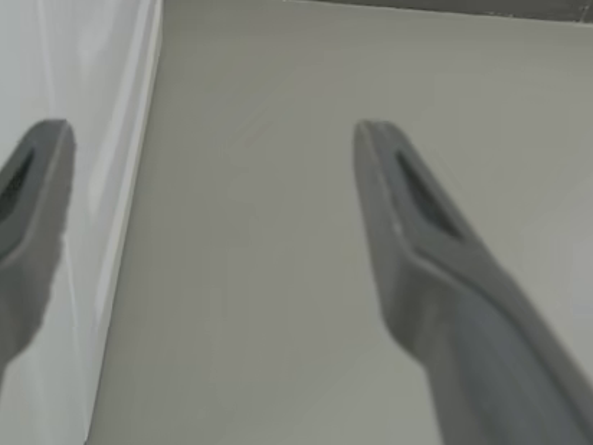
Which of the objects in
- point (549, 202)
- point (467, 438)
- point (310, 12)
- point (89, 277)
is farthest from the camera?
point (310, 12)

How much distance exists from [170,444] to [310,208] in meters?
0.234

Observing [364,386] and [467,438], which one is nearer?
[467,438]

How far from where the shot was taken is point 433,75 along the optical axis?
2.542 feet

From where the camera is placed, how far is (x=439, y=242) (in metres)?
0.092

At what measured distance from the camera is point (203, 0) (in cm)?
80.7

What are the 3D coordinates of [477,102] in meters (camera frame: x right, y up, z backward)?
(0.183, 0.125, -0.752)

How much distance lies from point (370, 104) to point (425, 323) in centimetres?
65.3

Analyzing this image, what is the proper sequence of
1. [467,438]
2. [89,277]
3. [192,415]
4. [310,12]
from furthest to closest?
1. [310,12]
2. [192,415]
3. [89,277]
4. [467,438]

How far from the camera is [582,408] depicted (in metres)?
0.076

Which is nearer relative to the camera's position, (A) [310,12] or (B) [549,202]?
(B) [549,202]

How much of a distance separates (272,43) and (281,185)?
8.06 inches

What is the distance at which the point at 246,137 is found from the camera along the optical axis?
2.225ft

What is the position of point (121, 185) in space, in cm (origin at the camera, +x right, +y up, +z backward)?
(-12.6, 2.7, -50.8)

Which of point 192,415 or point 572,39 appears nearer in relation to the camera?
point 192,415

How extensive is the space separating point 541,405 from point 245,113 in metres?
0.639

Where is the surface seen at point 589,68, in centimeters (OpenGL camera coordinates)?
(32.0, 17.2, -81.5)

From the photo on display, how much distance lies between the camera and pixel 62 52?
0.832 ft

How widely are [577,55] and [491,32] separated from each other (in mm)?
95

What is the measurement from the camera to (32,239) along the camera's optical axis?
0.086 metres

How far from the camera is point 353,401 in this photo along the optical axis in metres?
0.532

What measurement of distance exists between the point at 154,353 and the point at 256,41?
38.7 cm

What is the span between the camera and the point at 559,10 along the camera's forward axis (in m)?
0.845
